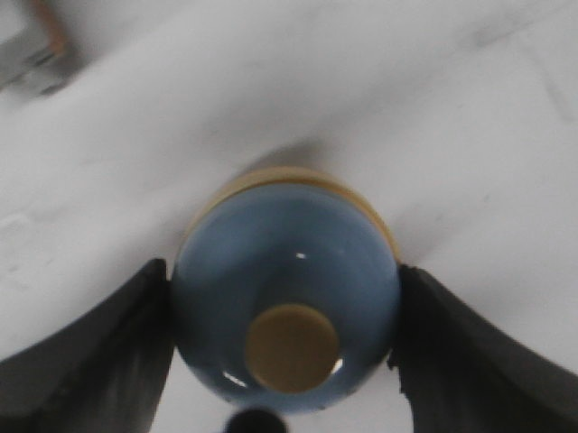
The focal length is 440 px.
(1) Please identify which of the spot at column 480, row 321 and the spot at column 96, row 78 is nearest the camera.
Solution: the spot at column 480, row 321
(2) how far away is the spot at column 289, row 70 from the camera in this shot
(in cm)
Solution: 16.0 centimetres
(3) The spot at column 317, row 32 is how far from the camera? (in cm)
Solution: 16.0 centimetres
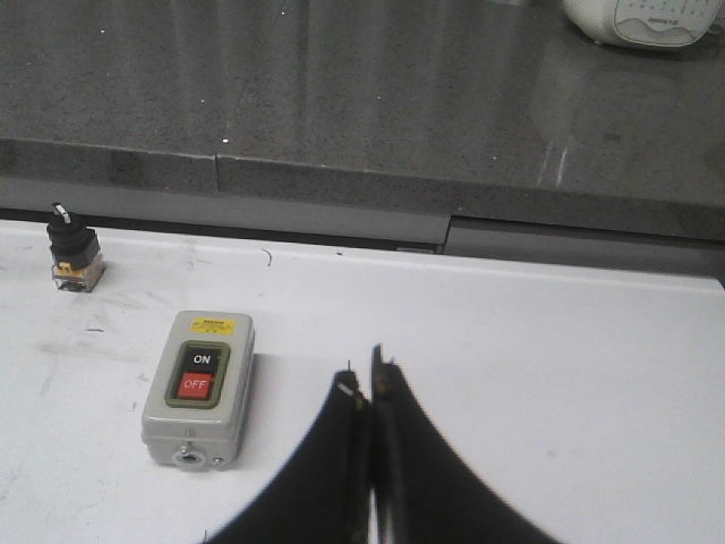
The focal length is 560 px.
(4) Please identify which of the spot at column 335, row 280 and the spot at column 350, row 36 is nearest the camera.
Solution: the spot at column 335, row 280
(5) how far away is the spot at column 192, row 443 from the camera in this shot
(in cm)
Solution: 34.9 centimetres
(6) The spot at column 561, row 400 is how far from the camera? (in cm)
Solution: 44.4 centimetres
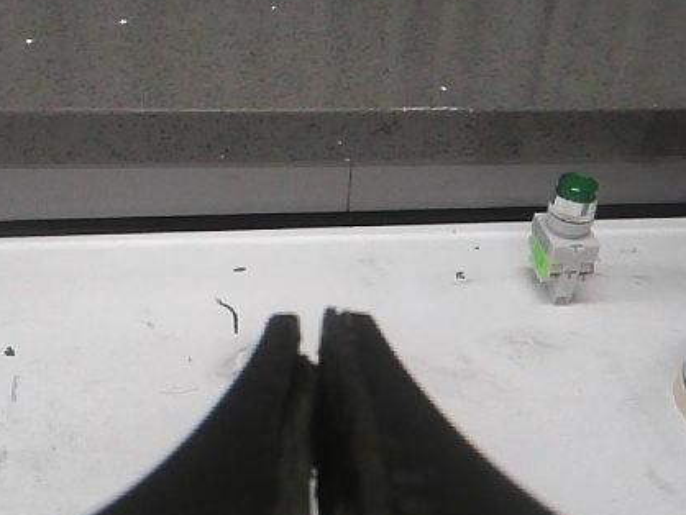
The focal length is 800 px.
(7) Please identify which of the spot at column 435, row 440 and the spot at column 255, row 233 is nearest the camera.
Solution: the spot at column 435, row 440
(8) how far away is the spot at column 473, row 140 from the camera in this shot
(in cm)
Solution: 53.8 centimetres
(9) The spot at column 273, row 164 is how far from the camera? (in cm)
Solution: 53.9 centimetres
